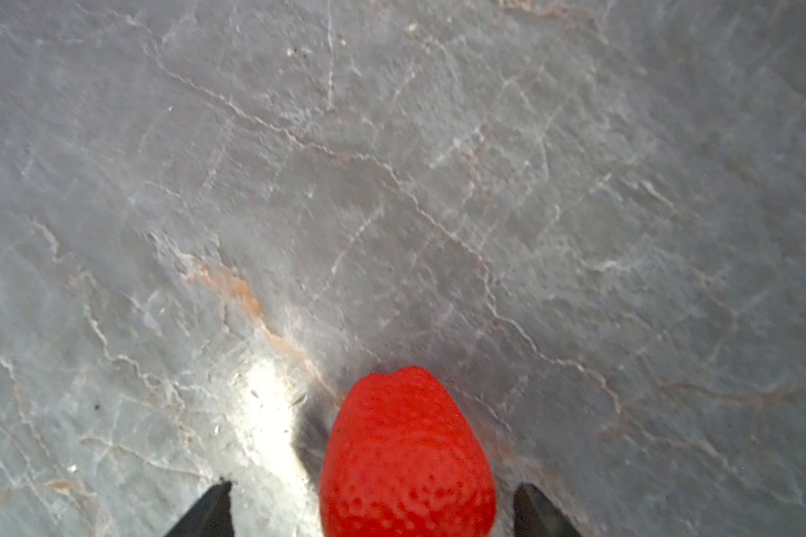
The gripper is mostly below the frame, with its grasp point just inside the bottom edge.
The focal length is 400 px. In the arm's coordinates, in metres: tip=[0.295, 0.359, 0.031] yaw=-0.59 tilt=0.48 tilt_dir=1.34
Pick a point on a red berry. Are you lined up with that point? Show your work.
Red berry: at (406, 475)
Spot straight below the gripper: (365, 508)
Gap right in the image ≈ 0.011 m
Gap up in the image ≈ 0.014 m
Image right, in the arm's axes = (cos(yaw), sin(yaw)) = (cos(-0.59), sin(-0.59)) = (0.831, -0.556)
Image up, in the arm's axes = (-sin(yaw), cos(yaw)) = (0.556, 0.831)
Move = gap right × image right + gap up × image up = 0.011 × (0.831, -0.556) + 0.014 × (0.556, 0.831) = (0.017, 0.006) m
Goal = tip + move = (0.295, 0.359) + (0.017, 0.006) = (0.312, 0.365) m
Length of the move = √(0.017² + 0.006²) = 0.018 m
Lined up (within 0.02 m)? 0.018 < 0.02, so yes
